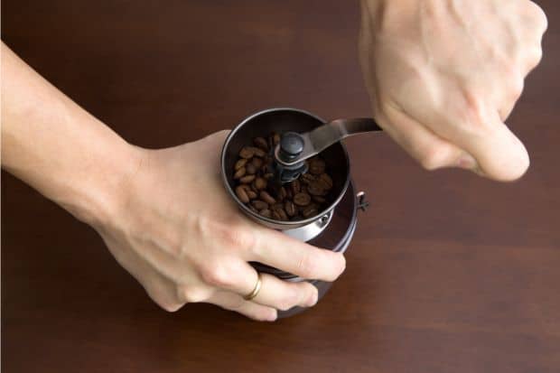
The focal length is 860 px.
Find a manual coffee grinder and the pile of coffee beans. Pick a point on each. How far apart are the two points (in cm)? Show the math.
Manual coffee grinder: pixel (292, 165), depth ≈ 51.0 cm
Pile of coffee beans: pixel (279, 195), depth ≈ 53.5 cm
Offset in the image plane ≈ 1.9 cm
Depth offset = 53.5 - 51.0 = 2.5 cm
Straight-line distance = sqrt(offset in the image plane^2 + depth offset^2) = sqrt(1.9^2 + 2.5^2) = 3.1 cm
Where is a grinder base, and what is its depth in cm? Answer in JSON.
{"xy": [325, 241], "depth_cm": 56.2}
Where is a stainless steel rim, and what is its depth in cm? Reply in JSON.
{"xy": [267, 219], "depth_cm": 49.9}
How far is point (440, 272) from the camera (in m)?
0.62
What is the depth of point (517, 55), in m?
0.51
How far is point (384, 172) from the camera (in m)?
0.65
